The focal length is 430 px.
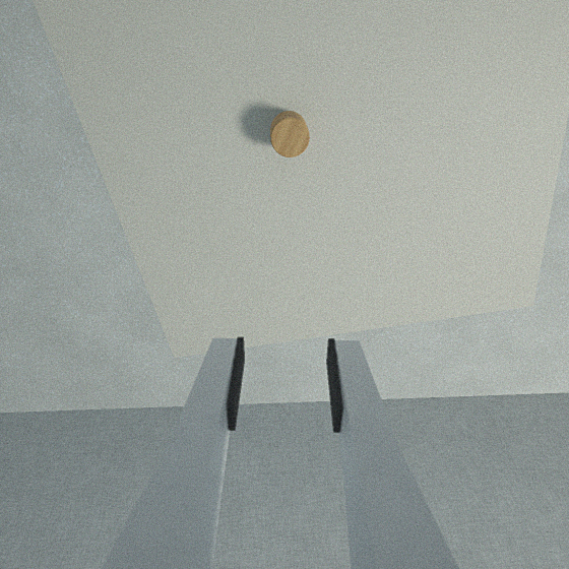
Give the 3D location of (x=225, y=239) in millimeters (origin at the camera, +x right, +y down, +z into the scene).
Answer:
(-59, -45, 424)

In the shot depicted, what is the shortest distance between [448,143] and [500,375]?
1.017 feet

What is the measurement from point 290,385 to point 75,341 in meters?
0.255

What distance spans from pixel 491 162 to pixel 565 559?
0.517 metres

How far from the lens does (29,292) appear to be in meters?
0.449

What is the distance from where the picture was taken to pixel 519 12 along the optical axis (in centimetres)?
33.0

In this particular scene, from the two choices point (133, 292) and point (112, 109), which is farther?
point (133, 292)

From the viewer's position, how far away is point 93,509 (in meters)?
0.613

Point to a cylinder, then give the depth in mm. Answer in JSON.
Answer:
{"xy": [289, 134], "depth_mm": 344}

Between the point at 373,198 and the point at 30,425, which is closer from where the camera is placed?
the point at 373,198

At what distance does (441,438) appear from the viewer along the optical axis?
0.706 m

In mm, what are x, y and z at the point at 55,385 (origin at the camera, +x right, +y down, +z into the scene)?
(-278, 123, 521)

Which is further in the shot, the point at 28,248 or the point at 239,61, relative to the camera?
the point at 28,248

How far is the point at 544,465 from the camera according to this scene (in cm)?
66.1

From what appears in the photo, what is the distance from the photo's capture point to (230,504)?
617 millimetres

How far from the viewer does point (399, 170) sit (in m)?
0.392

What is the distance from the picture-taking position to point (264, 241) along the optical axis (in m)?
0.426

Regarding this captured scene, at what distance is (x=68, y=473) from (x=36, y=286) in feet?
1.214
